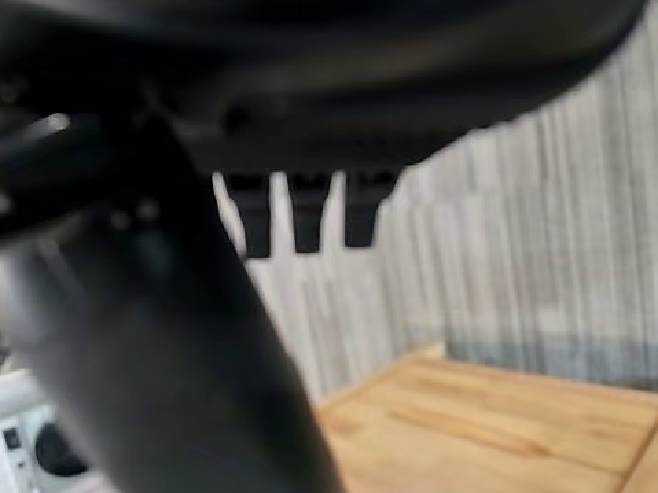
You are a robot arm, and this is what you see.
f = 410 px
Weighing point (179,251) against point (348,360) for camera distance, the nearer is point (179,251).
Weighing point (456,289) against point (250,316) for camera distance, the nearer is point (250,316).
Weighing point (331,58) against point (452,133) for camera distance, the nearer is point (331,58).
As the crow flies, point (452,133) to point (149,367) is 6.7 centimeters.
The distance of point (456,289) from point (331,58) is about 74.6 centimeters.
